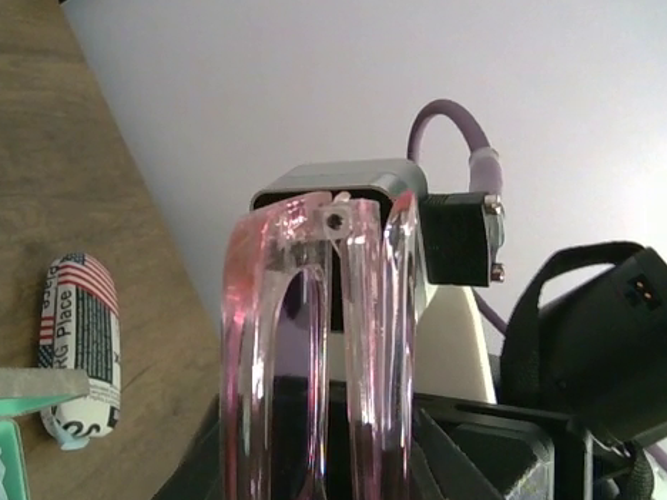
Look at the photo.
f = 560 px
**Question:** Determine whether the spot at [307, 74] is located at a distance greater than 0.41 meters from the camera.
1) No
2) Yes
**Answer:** 2)

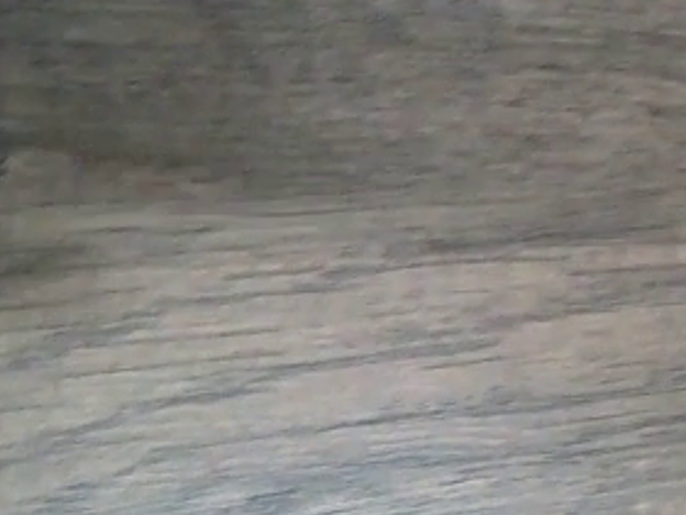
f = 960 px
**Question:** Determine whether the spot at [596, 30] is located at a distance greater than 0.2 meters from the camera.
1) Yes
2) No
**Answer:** 2)

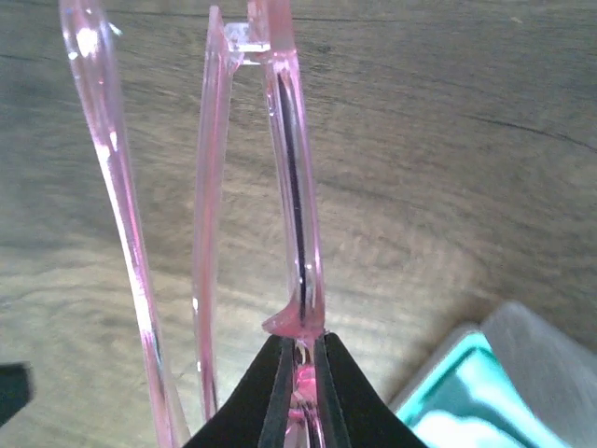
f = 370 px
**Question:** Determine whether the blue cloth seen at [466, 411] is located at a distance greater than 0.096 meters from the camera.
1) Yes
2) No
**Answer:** 1)

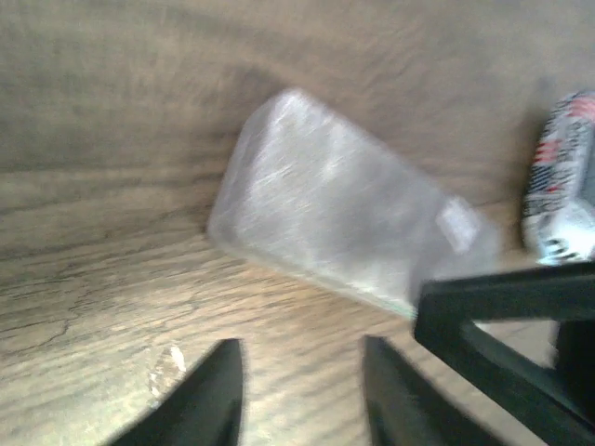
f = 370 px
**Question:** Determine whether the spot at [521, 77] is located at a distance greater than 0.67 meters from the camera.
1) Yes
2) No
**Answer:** 2)

